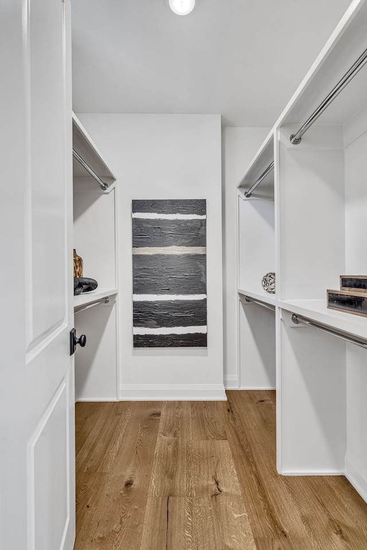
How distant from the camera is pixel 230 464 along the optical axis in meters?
1.93

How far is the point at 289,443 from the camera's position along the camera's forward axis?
1793 mm

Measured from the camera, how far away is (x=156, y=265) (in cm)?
301

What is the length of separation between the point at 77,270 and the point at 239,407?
1.72 meters

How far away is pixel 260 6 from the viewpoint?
177 centimetres

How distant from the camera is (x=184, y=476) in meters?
1.82

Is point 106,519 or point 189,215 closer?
point 106,519

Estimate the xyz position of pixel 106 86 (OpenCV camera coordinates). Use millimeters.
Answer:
(-590, -1453, 2572)

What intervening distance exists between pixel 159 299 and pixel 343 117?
1.96m

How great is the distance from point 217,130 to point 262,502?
2791 millimetres

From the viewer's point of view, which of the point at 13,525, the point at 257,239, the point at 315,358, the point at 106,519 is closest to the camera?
the point at 13,525

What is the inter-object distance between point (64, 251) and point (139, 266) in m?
1.86

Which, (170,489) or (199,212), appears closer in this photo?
(170,489)

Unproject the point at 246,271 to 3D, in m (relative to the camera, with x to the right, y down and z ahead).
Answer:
(0.61, -0.03, 3.23)

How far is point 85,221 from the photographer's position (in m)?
3.00

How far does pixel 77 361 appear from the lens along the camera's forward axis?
2.99m

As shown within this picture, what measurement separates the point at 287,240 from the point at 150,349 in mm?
1736

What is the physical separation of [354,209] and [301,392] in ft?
3.28

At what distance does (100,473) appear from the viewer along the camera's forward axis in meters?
1.86

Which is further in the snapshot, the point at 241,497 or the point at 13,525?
the point at 241,497

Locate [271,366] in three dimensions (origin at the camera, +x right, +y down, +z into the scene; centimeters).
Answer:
(86, 90, 326)

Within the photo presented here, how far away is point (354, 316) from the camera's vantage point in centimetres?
121

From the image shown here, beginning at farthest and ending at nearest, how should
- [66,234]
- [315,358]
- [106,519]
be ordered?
[315,358], [106,519], [66,234]
